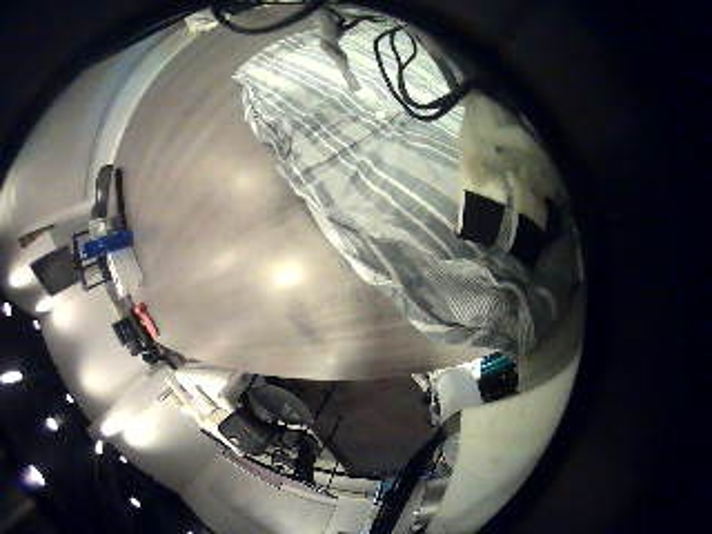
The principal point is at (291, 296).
The camera is separated from the spot at x=288, y=383 by 167.0 cm.
Going straight from the spot at x=288, y=383 to the spot at x=234, y=430 covers 78.7 cm.
The additional distance from the camera to the spot at x=232, y=381, beyond the spot at x=234, y=430, is 32.5 cm.
